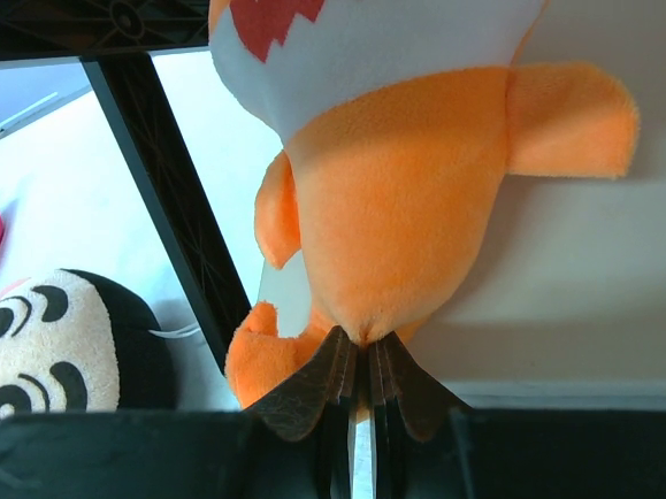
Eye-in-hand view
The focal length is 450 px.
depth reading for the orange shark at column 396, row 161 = 121 millimetres
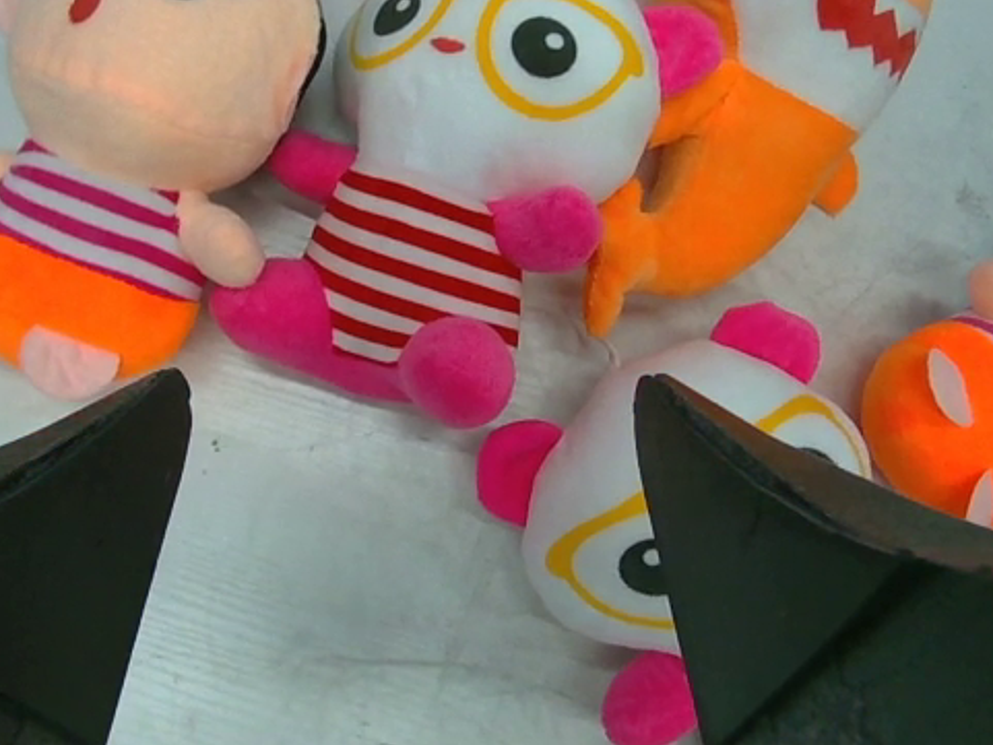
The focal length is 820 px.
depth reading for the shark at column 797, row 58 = 299 millimetres
